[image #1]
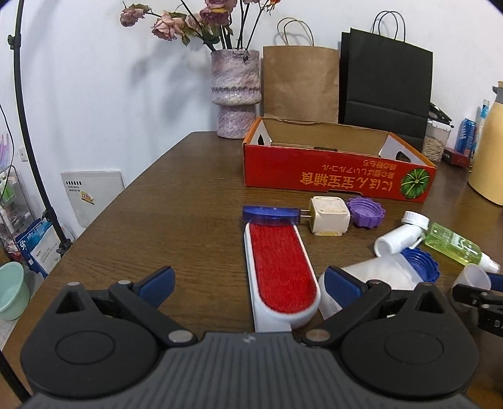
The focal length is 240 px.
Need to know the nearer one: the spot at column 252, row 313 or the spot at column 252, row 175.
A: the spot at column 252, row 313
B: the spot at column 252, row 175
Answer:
A
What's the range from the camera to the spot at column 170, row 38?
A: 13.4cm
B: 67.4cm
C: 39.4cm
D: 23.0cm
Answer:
C
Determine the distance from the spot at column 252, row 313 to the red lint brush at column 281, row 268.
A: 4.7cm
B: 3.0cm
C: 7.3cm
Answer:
A
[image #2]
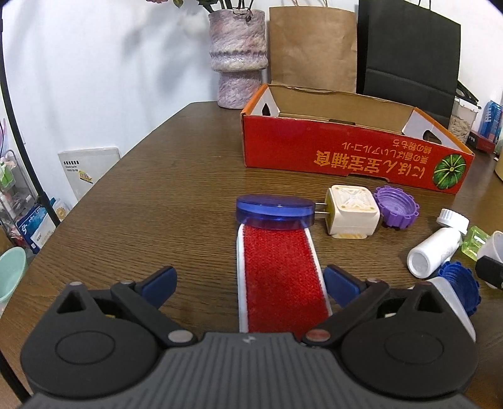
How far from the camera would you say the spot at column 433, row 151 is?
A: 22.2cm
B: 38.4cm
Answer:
A
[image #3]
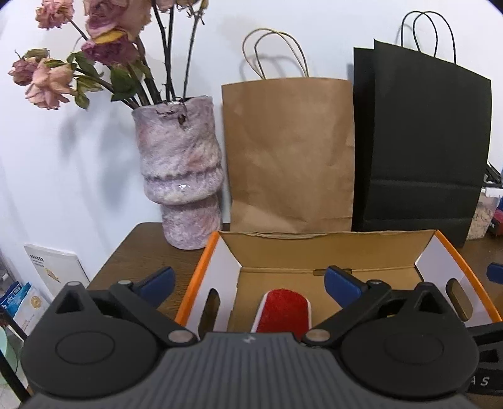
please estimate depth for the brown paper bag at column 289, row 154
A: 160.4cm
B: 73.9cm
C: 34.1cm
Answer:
C
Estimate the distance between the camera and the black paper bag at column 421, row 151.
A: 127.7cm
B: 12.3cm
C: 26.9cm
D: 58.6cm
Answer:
C
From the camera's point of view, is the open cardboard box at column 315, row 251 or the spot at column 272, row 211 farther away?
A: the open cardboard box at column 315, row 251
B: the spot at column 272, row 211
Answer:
B
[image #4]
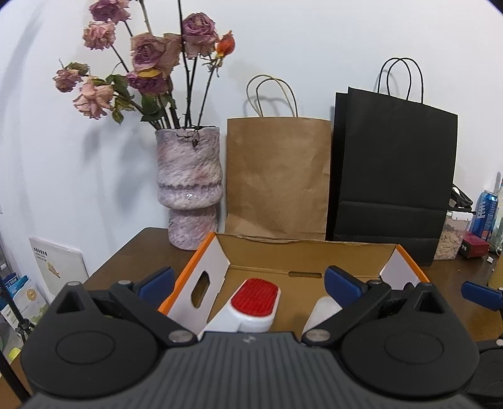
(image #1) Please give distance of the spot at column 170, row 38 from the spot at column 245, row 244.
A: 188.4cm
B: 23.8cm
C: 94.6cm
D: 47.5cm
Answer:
D
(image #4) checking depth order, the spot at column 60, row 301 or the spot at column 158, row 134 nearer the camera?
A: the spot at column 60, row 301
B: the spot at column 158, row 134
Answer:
A
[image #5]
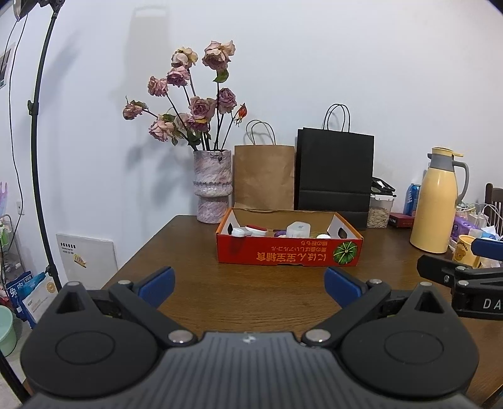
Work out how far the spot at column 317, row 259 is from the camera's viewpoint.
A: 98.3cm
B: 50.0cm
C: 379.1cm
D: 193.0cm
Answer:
B
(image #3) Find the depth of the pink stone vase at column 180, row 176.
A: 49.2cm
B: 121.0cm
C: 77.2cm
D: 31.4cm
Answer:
D
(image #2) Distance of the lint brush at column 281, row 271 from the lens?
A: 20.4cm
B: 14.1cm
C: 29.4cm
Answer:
B
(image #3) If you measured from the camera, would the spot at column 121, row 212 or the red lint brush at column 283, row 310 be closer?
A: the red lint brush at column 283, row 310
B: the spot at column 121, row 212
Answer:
A
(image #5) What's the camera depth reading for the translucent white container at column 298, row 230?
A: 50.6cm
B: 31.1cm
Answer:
A
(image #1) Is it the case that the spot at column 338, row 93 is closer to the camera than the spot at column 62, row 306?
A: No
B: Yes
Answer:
A
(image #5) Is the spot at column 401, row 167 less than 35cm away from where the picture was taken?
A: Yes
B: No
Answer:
B
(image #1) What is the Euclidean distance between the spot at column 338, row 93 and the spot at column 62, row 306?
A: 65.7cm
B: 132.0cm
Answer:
A
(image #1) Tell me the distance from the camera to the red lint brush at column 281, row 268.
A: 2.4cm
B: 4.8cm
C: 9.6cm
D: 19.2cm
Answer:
D
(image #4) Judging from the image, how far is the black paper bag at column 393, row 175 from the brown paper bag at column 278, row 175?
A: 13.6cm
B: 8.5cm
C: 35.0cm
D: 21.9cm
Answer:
D
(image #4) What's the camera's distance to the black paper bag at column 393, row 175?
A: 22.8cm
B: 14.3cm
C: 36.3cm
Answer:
C
